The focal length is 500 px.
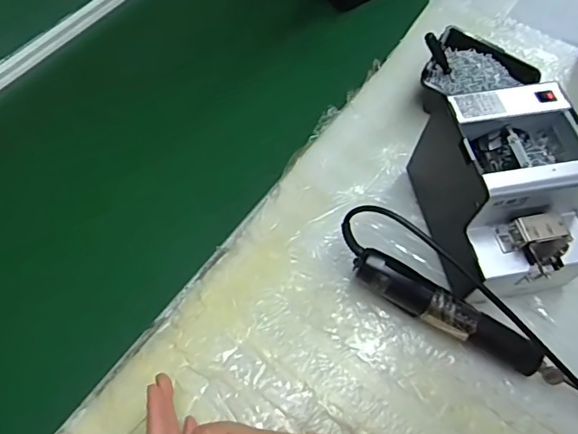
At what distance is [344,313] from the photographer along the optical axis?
54.5 centimetres

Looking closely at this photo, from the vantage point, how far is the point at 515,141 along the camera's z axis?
20.09 inches

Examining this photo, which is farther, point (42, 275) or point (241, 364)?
point (42, 275)

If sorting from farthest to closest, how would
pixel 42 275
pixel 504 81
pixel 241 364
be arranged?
pixel 42 275 > pixel 504 81 > pixel 241 364

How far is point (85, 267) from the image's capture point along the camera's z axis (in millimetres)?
779

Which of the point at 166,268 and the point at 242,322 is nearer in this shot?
the point at 242,322

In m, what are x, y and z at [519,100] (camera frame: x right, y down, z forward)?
(0.233, -0.118, 0.516)

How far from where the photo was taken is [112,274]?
31.01 inches

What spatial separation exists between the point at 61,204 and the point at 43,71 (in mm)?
197

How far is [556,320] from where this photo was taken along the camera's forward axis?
0.56 m

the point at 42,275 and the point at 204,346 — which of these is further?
the point at 42,275

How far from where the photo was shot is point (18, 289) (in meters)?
0.74

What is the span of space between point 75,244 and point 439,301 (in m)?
0.55

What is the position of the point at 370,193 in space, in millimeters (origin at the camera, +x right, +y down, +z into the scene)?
(100, -29, 623)

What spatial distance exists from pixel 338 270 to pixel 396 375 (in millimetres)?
125

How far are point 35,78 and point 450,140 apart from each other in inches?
22.97

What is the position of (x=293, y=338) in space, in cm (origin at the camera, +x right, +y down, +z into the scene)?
(0.5, 12.6, 52.9)

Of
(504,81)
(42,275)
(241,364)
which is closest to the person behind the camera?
(241,364)

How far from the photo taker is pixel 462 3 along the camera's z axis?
80.9 cm

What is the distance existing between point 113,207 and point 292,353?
0.41m

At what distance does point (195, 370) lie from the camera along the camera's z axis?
1.664ft

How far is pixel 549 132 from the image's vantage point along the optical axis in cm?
54.3

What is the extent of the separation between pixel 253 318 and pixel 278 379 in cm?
6.7
